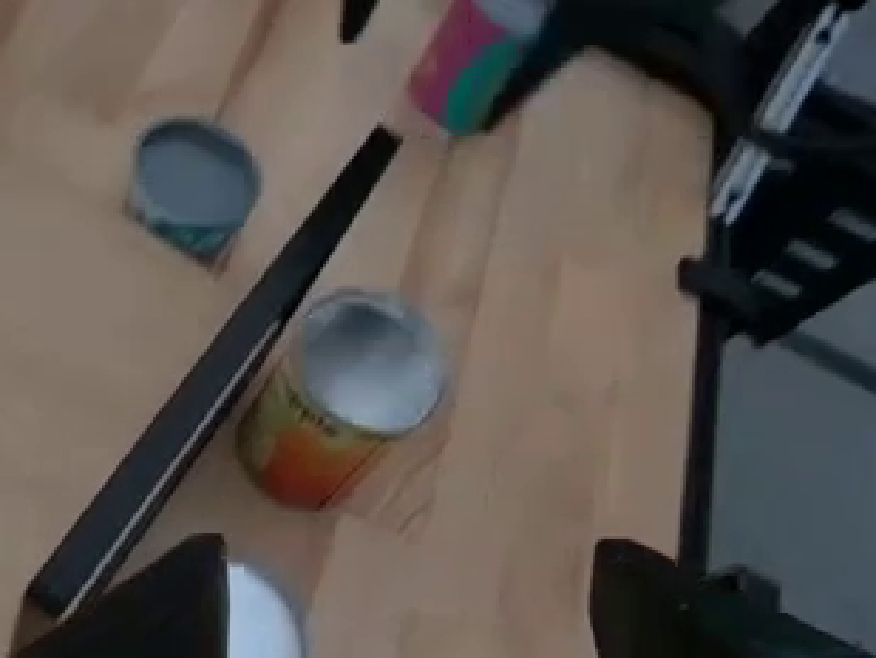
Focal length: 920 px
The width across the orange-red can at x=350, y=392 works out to 56 mm.
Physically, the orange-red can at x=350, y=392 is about 110 mm in length.
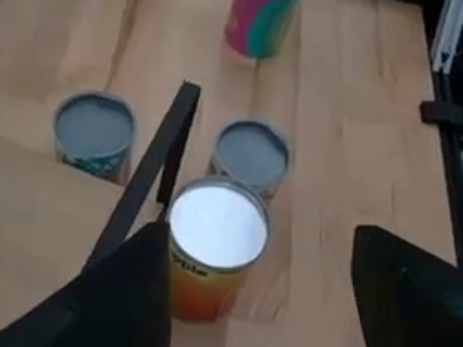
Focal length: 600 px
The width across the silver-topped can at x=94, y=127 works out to 61 mm.
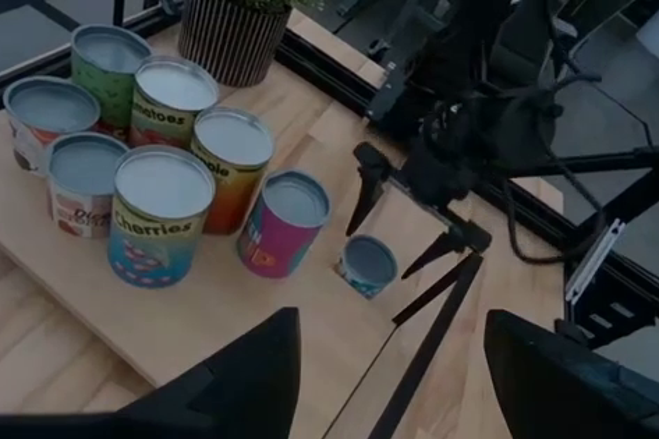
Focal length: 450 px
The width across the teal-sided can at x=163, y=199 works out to 59 mm.
